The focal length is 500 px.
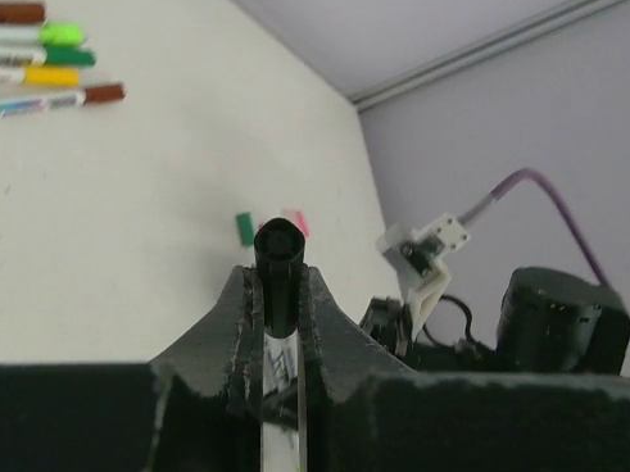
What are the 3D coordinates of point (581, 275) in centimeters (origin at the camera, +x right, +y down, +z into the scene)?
(38.0, 5.5, 74.1)

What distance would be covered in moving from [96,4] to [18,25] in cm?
9.1

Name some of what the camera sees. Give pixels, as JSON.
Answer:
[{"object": "loose green cap", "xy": [245, 227]}, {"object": "pink cap", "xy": [297, 221]}]

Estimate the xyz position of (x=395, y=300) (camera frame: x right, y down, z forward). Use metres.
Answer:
(0.060, 0.048, 0.383)

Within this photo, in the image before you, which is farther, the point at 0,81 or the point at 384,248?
the point at 384,248

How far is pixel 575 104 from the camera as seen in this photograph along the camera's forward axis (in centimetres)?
77.2

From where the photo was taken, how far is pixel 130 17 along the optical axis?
40.1cm

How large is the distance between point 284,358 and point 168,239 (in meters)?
0.141

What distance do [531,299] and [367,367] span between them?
0.271 meters

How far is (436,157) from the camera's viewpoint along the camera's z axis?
0.861 m

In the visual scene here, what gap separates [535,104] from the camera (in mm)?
799

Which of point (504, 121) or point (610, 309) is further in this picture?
point (504, 121)

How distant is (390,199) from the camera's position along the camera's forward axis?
0.885 m

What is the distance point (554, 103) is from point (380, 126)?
28.3cm

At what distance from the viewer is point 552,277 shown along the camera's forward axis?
33.1cm

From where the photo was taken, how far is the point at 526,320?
0.321m

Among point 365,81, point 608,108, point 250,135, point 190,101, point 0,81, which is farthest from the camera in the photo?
point 365,81

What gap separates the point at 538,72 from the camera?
803mm
